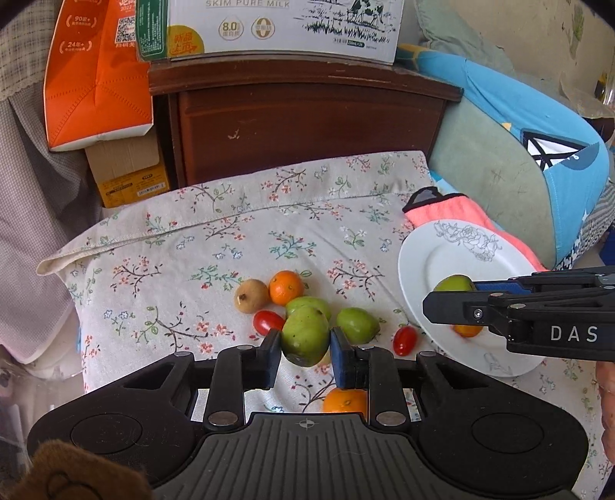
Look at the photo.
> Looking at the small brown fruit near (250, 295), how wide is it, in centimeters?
3.1
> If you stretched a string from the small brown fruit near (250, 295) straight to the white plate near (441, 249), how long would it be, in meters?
0.218
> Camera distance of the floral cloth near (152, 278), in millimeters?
250
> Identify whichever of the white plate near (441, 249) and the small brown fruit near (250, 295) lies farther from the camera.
white plate
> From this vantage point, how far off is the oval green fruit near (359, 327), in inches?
8.4
